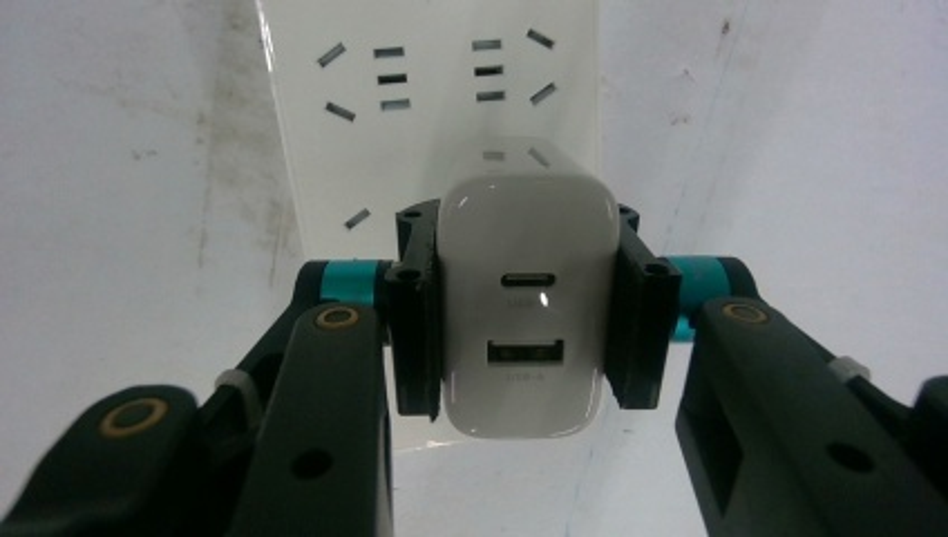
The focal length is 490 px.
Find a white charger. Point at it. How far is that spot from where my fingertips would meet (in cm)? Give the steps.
Where the fingertips would meet: pixel (511, 296), depth ≈ 11.2 cm
White charger: pixel (526, 303), depth ≈ 7.7 cm
Ahead = object depth - fingertip depth = 7.7 - 11.2 = -3.5 cm
Right of the fingertips ≈ 0.0 cm
Down from the fingertips ≈ -0.1 cm
Total distance = sqrt(ahead^2 + right^2 + down^2) = sqrt((-3.5)^2 + 0.0^2 + (-0.1)^2) = 3.5 cm
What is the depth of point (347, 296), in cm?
7.4
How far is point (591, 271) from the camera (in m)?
0.077
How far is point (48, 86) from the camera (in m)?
0.141
